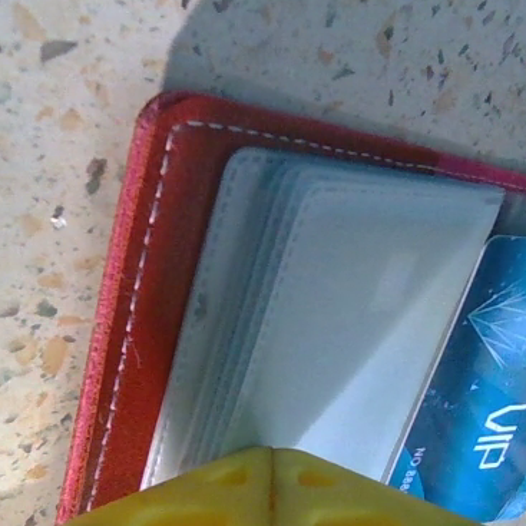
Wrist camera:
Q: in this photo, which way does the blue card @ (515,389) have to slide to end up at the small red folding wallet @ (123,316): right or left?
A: left
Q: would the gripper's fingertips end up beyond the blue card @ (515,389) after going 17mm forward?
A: No.
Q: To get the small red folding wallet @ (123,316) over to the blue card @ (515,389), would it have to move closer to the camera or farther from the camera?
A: farther
